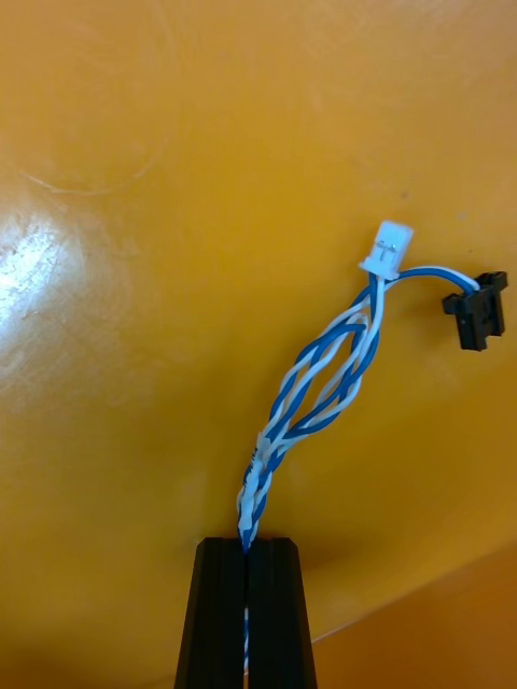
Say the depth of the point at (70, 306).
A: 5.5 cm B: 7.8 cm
B: 7.8 cm
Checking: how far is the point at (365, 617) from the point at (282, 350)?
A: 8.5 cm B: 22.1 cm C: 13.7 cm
A: 8.5 cm
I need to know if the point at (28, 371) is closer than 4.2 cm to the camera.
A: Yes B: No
B: No
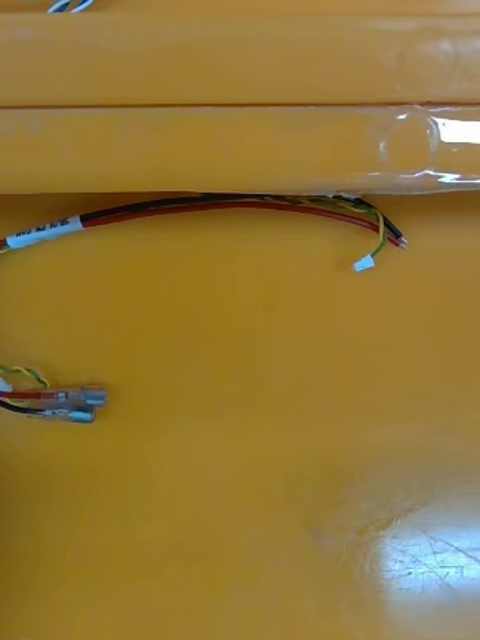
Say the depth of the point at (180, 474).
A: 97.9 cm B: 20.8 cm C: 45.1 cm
B: 20.8 cm
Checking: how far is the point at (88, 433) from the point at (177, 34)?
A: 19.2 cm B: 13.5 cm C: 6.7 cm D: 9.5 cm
B: 13.5 cm
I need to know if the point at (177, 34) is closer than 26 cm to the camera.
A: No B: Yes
B: Yes
